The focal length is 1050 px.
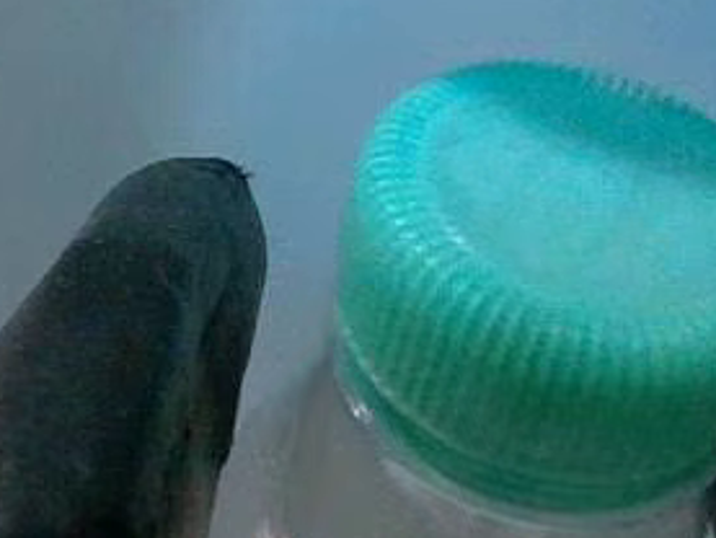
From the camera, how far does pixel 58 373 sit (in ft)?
0.21

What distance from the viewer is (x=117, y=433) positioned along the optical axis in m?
0.06

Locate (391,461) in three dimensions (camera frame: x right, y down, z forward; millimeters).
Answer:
(2, 14, 79)

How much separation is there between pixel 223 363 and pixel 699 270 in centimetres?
3.5

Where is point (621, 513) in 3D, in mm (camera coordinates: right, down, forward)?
(19, 17, 76)

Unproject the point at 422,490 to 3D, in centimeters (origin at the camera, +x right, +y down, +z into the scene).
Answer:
(0.5, 1.6, 7.9)

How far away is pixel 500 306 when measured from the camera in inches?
2.66

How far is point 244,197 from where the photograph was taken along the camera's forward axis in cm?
8.7

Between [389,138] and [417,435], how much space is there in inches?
0.84

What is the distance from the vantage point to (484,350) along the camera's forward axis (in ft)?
0.22

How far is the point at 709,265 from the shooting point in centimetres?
7.1

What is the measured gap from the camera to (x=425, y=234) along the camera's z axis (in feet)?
0.23

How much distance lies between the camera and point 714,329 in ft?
0.22

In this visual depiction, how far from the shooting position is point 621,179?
0.07 meters
